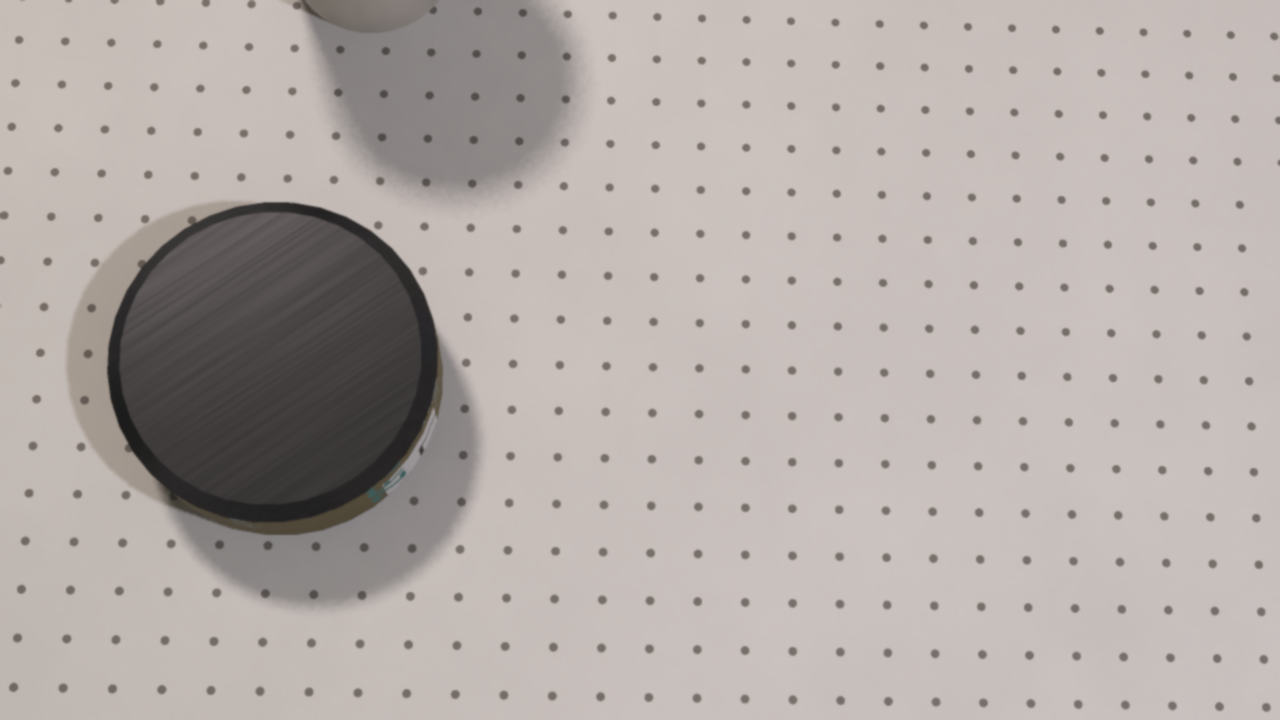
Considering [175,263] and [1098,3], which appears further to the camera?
[1098,3]

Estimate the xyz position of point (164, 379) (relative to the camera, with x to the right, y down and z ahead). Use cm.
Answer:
(-12.2, 0.5, 50.4)

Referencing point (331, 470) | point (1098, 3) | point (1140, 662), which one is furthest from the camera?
point (1098, 3)

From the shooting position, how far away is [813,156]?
56.2 cm

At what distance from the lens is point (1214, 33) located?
57.6 cm

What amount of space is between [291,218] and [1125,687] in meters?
0.256

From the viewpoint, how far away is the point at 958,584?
21.17 inches

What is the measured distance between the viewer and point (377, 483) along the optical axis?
50.6 centimetres

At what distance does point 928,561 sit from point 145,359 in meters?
0.215

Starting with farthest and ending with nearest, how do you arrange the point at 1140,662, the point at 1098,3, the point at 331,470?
the point at 1098,3
the point at 1140,662
the point at 331,470

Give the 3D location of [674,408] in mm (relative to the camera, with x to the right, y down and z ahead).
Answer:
(10, 13, 544)

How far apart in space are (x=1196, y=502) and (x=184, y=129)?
301 mm

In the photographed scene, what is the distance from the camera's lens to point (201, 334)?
0.507 metres

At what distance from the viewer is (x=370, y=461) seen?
50.2cm

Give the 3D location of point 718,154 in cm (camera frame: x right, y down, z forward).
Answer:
(2.2, -5.8, 56.1)

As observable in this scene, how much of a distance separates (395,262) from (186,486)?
0.257 ft

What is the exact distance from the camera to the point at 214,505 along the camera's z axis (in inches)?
19.68

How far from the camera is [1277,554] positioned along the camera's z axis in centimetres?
54.4

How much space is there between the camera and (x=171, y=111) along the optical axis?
0.555m

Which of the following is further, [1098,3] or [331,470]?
[1098,3]

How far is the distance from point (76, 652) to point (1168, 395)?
12.06 inches

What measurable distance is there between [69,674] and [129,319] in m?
0.097
